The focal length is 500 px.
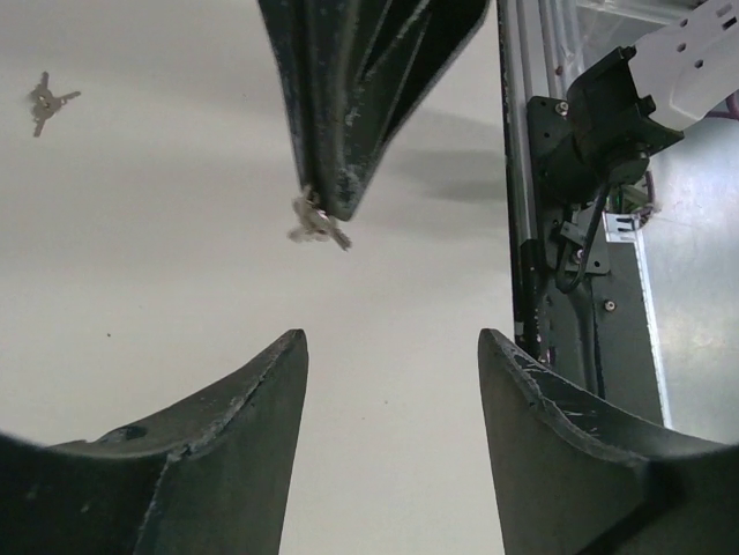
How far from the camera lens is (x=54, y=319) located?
1.279ft

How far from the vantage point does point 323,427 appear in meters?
0.394

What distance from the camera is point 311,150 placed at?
13.6cm

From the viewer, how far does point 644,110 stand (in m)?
0.356

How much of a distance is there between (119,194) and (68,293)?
9.0cm

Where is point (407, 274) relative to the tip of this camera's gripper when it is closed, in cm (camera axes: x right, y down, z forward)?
(2.7, -2.1, 29.9)

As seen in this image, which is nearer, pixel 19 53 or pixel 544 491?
pixel 544 491

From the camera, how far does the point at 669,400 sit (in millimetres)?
444

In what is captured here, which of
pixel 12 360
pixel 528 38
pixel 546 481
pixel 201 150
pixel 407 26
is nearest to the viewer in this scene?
pixel 546 481

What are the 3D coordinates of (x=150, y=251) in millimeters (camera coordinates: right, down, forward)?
(-179, -21, 418)

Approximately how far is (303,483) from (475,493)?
13.8cm

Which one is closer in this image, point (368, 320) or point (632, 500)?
point (632, 500)

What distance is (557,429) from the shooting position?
0.243 ft

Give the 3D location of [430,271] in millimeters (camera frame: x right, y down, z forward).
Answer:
(56, -6, 453)

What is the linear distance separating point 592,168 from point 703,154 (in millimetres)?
247

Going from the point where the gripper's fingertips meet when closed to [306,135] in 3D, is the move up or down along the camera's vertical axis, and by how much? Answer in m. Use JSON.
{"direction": "up", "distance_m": 0.056}

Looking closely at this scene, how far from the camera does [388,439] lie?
15.72 inches

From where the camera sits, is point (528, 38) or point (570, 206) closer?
point (570, 206)

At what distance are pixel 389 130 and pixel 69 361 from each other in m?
0.342

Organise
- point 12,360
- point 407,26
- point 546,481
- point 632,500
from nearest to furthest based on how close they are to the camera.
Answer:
point 632,500 → point 546,481 → point 407,26 → point 12,360

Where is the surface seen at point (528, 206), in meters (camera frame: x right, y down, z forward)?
(0.160, -0.071, 0.488)

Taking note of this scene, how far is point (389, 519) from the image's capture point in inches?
14.95

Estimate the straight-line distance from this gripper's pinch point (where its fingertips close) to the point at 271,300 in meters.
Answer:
0.285

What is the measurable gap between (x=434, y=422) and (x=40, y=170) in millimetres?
387

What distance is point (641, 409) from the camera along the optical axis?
0.435 meters

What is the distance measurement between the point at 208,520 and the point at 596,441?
0.175 ft

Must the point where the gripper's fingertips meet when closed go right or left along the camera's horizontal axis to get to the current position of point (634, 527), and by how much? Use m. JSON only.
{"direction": "right", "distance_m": 0.022}
